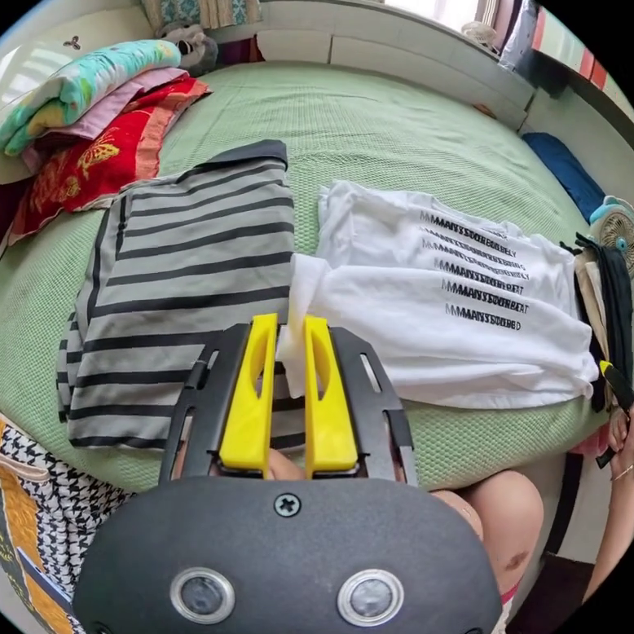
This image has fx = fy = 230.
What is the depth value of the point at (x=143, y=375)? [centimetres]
Its depth is about 20.0 cm.
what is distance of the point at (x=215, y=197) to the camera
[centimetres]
About 28.1 cm.
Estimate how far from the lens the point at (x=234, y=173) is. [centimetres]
The point at (x=234, y=173) sits about 29.5 cm away.
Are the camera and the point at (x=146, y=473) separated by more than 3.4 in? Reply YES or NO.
YES.
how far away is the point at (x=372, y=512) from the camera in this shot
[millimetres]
About 44 mm.
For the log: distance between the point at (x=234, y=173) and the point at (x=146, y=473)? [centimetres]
The distance is about 43.9 cm.
